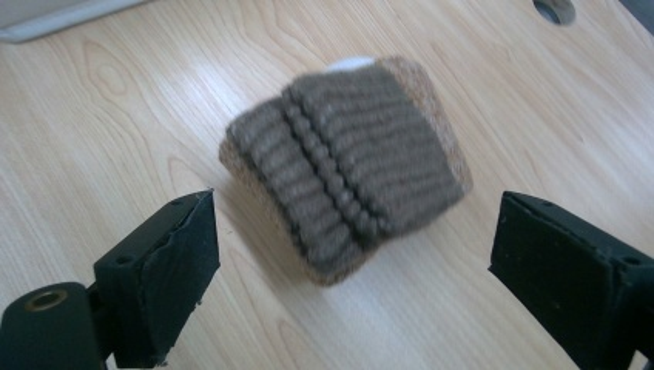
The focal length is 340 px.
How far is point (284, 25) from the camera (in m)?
0.255
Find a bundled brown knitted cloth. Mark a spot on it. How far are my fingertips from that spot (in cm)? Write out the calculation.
Where the fingertips would meet: at (352, 204), depth ≈ 11.2 cm
Bundled brown knitted cloth: at (340, 145), depth ≈ 14.2 cm
Forward = object depth − fingertip depth = 14.2 − 11.2 = 3.0 cm
Right of the fingertips ≈ -0.3 cm
Down from the fingertips ≈ -2.3 cm
Straight-line distance = √(forward² + right² + down²) = √(3.0² + (-0.3)² + (-2.3)²) = 3.8 cm
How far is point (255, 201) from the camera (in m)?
0.208
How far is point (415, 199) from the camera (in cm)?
14.6
